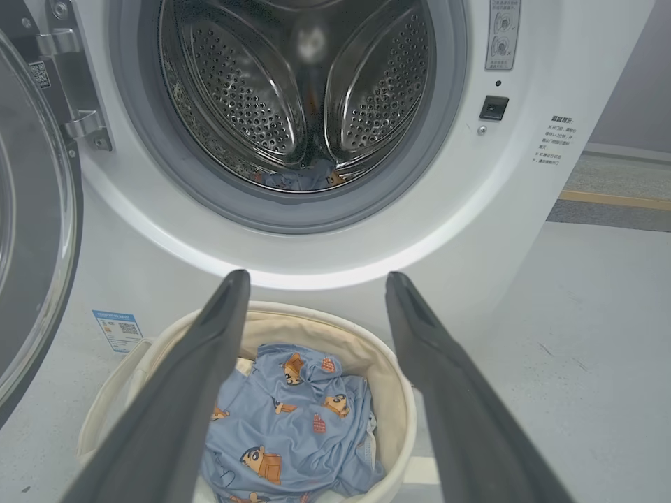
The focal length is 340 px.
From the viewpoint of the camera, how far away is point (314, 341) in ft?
1.542

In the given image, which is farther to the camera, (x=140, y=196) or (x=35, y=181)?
(x=140, y=196)

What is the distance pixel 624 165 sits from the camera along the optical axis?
1.285m

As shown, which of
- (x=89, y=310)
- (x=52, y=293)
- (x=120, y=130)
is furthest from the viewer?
(x=89, y=310)

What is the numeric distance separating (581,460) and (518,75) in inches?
23.20

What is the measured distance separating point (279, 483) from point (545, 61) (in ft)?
1.579

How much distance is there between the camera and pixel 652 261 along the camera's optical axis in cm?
99.8

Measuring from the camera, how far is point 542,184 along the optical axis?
0.351 metres

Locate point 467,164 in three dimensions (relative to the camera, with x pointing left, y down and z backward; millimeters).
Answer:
(-137, -91, -355)

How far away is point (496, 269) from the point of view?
423 millimetres

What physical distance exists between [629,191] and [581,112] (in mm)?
1102

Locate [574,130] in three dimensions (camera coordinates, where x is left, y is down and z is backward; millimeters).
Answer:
(-225, -114, -315)

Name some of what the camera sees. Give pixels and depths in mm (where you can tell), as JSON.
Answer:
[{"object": "drum", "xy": [302, 90]}, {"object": "clothes", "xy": [295, 427], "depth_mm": 403}]

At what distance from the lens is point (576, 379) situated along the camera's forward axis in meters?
0.657

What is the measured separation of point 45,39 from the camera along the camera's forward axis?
10.07 inches

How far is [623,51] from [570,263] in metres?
0.825

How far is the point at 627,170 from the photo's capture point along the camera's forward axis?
1244mm

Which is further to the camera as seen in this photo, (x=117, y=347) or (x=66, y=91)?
(x=117, y=347)
